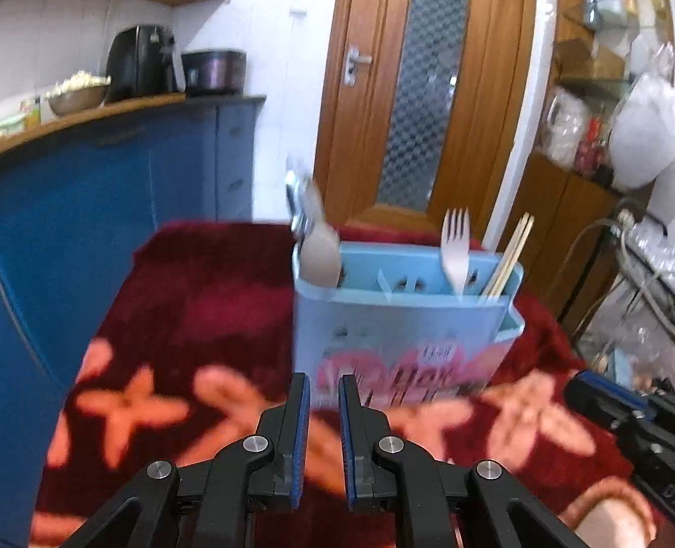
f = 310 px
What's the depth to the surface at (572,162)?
33.7 inches.
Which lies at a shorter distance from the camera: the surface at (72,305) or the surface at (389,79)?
The surface at (72,305).
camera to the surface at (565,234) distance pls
32.2 inches.
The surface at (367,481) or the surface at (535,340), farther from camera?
The surface at (535,340).
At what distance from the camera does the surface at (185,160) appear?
32.3 inches.
